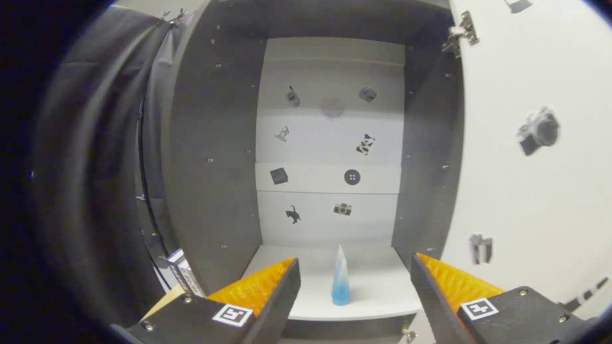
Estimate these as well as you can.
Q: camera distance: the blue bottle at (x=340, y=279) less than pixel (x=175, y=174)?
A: Nope.
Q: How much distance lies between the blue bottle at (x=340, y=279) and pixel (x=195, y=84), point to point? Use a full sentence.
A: The distance separating the blue bottle at (x=340, y=279) and pixel (x=195, y=84) is roughly 15.4 inches.
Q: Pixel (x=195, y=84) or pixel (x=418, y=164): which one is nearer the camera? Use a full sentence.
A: Looking at pixel (x=195, y=84) and pixel (x=418, y=164), what sits nearer the lens is pixel (x=195, y=84).
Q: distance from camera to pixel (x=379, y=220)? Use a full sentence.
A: The camera is separated from pixel (x=379, y=220) by 20.0 inches.
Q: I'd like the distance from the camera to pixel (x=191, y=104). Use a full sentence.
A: Pixel (x=191, y=104) appears at a camera distance of 9.7 inches.
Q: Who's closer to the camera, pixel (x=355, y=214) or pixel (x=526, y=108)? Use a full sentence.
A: In the depth comparison of pixel (x=355, y=214) and pixel (x=526, y=108), the closer one is pixel (x=526, y=108).
